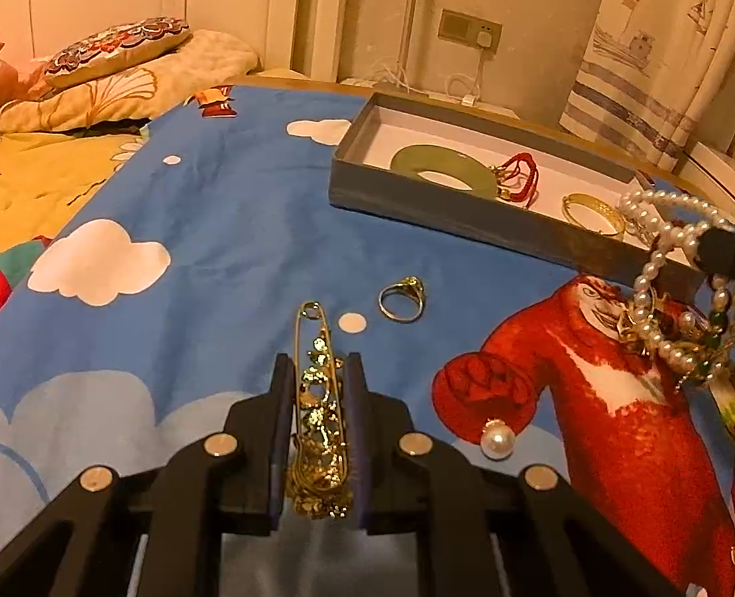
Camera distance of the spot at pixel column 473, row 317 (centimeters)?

20.2 cm

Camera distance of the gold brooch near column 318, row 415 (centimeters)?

11.6 cm

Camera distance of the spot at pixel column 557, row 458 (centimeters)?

15.0 cm

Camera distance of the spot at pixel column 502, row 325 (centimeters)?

20.1 cm

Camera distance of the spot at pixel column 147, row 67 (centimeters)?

65.7 cm

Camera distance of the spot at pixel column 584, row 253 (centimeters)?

23.8 cm

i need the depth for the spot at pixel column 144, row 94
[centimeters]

62.4 cm

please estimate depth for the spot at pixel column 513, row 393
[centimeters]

17.2 cm

